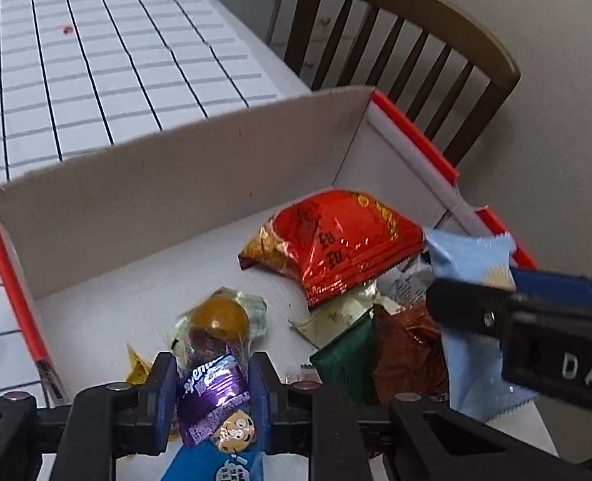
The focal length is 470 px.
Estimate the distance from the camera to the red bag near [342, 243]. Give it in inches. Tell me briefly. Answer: Roughly 11.3 inches.
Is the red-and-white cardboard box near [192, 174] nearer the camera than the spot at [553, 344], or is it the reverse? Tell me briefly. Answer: Should be the spot at [553, 344].
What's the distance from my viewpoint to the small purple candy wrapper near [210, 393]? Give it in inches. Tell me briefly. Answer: 5.4 inches.
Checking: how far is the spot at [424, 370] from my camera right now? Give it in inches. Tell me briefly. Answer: Close to 9.8 inches.
